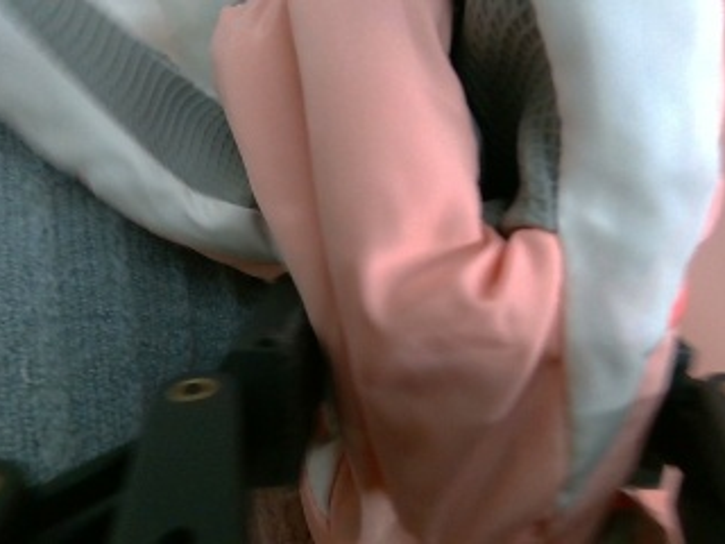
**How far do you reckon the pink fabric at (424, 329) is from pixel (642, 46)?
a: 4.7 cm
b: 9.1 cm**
a

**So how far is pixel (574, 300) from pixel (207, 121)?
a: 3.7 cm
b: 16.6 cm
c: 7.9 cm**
c

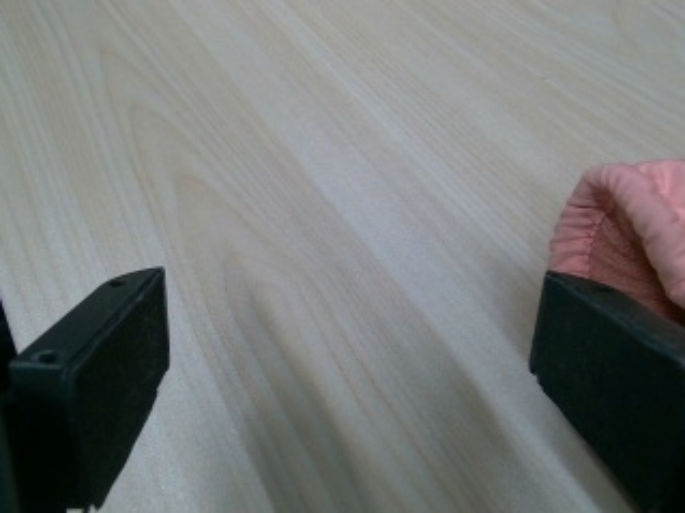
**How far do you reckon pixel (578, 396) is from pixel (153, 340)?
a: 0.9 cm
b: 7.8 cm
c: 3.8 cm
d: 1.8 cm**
b

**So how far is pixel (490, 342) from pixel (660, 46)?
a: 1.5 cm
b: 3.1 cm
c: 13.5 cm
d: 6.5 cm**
c

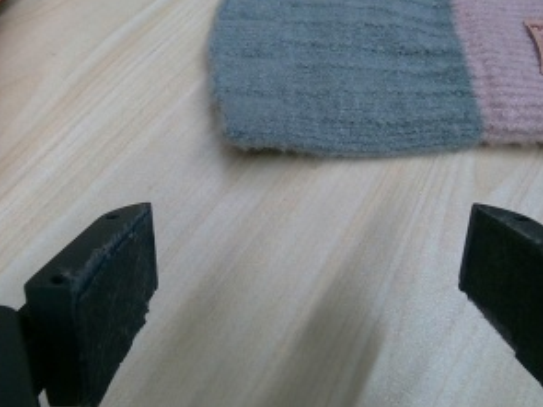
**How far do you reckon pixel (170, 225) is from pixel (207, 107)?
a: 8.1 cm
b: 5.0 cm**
b

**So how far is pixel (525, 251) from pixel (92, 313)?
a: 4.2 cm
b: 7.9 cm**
b

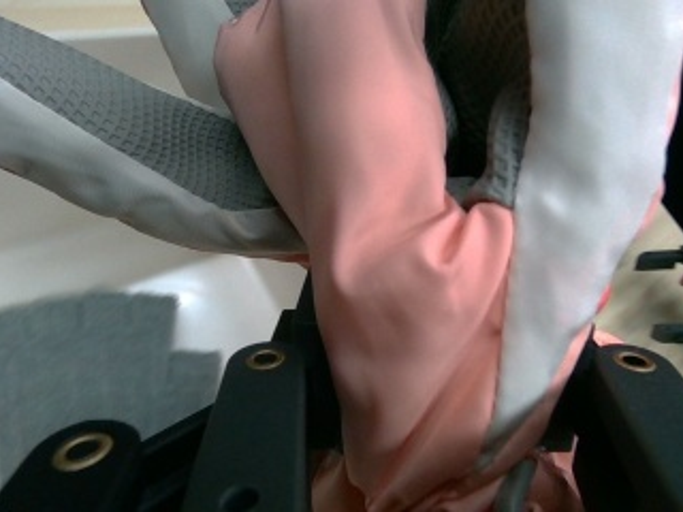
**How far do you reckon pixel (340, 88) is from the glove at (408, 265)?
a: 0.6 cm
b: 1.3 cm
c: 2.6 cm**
c

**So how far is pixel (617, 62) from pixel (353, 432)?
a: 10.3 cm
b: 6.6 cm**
b

